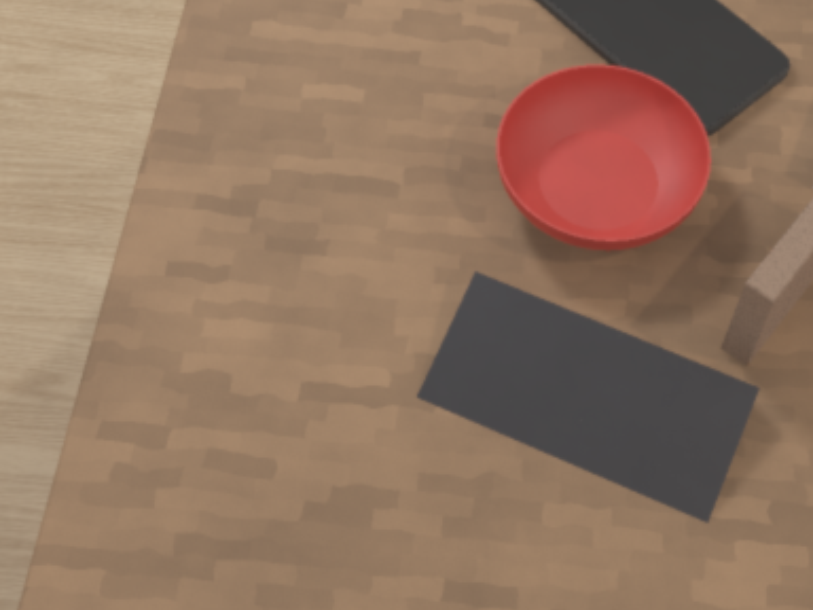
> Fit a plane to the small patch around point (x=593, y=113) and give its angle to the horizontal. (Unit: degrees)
around 31°
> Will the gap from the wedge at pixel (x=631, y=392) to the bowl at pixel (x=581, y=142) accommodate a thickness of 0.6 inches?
yes
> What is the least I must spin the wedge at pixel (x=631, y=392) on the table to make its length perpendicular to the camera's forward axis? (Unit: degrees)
around 26°
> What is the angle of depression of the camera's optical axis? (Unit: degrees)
around 61°
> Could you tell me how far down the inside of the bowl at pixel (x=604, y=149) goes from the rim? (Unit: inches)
around 1.0 inches
